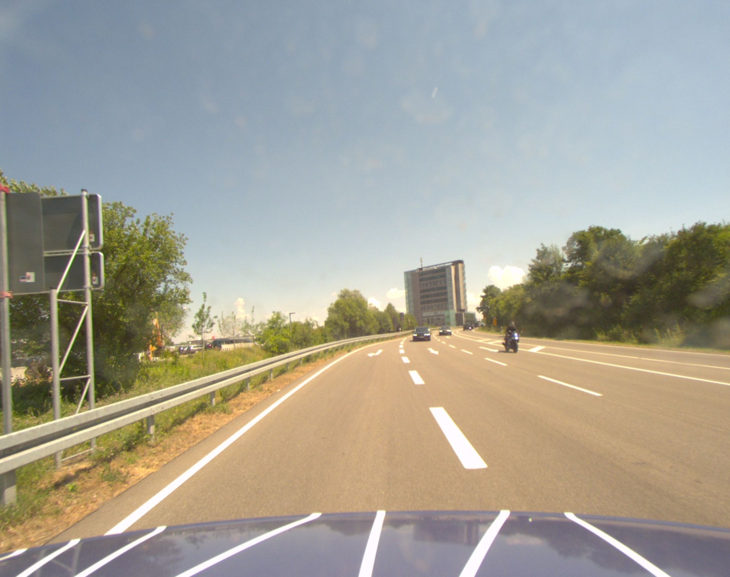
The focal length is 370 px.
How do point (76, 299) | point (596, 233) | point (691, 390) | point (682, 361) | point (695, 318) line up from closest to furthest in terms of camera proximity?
point (76, 299)
point (691, 390)
point (682, 361)
point (695, 318)
point (596, 233)

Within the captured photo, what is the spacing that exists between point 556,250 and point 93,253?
42.4 metres

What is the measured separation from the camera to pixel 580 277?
33742 millimetres

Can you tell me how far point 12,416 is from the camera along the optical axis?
11691 millimetres

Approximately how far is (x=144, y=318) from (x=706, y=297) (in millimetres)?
29101

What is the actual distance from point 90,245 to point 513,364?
1345cm

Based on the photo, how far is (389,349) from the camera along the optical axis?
2625 centimetres

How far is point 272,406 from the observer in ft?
26.4

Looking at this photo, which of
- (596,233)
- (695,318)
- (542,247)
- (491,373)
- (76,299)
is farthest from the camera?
(542,247)

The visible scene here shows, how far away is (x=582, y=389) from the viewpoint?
8407 millimetres

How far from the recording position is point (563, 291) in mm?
35697

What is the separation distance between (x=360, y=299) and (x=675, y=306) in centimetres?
5090

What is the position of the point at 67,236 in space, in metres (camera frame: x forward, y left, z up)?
(5.16, 3.92, 0.65)

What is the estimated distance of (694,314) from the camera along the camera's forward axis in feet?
68.2

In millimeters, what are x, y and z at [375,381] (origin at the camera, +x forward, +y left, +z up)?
(11046, -359, -2896)

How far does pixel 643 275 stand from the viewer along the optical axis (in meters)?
25.6

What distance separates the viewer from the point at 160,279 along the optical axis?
14.1 meters

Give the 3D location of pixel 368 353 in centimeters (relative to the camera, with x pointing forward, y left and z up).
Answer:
(2315, -28, -420)

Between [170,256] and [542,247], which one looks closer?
[170,256]

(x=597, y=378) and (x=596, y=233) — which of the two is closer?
(x=597, y=378)

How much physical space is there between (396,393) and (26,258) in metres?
7.32

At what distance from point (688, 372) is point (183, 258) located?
18313mm

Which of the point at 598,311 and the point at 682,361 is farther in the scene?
the point at 598,311
